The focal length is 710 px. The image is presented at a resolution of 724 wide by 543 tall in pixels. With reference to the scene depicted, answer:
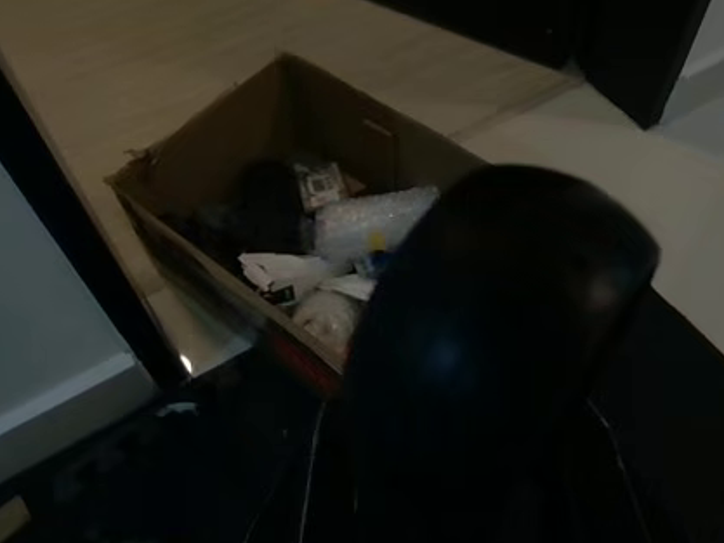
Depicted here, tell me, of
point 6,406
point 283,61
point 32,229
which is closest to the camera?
point 32,229

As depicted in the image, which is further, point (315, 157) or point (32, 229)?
point (315, 157)

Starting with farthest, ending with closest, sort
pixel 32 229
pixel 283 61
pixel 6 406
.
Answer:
pixel 283 61 > pixel 6 406 > pixel 32 229

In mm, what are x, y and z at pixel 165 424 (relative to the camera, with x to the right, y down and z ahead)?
(-222, 173, 800)

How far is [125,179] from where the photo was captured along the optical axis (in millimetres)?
797

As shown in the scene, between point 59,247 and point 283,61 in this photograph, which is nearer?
point 59,247

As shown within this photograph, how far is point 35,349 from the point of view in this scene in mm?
689

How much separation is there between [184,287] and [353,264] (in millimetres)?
225

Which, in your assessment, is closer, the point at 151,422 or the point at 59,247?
the point at 59,247

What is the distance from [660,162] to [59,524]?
0.893 metres

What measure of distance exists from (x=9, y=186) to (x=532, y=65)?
0.847 m

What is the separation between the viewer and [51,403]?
2.442 feet

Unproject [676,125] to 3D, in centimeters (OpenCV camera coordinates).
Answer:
(46.9, -21.8, 103.5)

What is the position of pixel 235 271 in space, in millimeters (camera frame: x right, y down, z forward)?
(-150, 1, 833)

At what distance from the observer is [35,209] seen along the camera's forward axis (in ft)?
1.853

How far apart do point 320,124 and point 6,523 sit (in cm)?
59.6

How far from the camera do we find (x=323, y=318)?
2.559ft

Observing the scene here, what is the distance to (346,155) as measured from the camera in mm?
949

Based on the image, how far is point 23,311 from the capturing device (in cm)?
64.4

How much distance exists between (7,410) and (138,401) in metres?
0.136

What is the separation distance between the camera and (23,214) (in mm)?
568

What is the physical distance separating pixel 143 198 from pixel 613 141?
66.4cm

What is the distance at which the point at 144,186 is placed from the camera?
32.57 inches
